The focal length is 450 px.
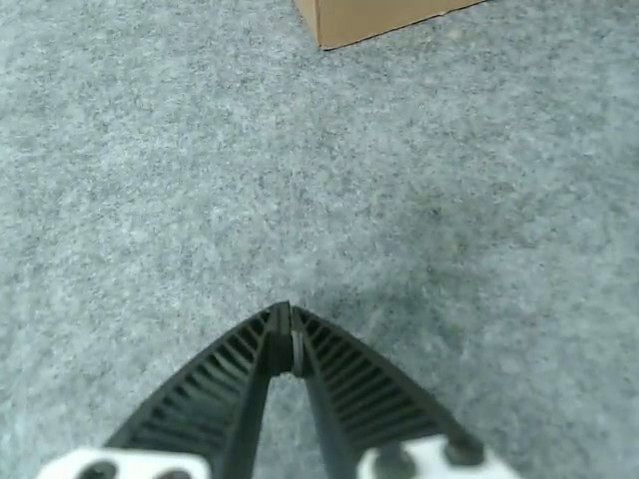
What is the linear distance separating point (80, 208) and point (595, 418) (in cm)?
21.4

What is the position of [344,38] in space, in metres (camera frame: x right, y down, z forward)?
(0.013, -0.102, 0.230)

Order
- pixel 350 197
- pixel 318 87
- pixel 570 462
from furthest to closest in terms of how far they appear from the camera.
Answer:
pixel 318 87 → pixel 350 197 → pixel 570 462

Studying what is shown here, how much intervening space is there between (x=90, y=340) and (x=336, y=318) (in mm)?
93

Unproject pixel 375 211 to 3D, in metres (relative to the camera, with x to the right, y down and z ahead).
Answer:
(0.024, -0.012, 0.187)

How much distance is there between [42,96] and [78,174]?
0.184 ft

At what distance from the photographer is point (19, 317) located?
17.6 centimetres

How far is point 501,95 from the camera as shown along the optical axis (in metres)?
0.210

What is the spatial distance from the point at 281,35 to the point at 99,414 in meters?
0.194

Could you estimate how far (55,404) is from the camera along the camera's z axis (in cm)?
16.1

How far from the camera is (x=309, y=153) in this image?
0.663 ft

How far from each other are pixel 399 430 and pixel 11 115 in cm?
23.7

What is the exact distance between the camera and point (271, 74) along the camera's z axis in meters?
0.224

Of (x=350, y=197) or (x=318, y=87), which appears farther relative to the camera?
(x=318, y=87)

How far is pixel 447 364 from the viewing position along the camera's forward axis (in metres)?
0.160

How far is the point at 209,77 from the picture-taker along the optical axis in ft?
0.741

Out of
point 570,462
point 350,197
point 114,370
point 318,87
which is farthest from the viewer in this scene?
point 318,87

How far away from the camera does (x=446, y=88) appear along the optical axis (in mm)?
214

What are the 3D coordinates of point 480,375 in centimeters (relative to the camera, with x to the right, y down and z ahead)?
(5.7, 4.7, 15.8)

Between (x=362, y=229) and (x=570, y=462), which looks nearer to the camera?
(x=570, y=462)

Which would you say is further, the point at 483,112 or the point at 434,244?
the point at 483,112

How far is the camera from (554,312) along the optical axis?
0.544 feet

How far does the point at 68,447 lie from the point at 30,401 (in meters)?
0.023
